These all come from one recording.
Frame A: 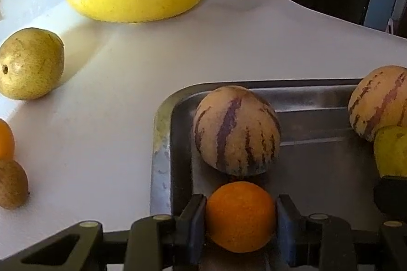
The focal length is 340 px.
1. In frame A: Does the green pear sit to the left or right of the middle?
Left
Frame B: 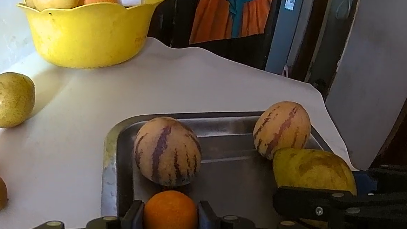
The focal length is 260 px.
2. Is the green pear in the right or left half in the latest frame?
Left
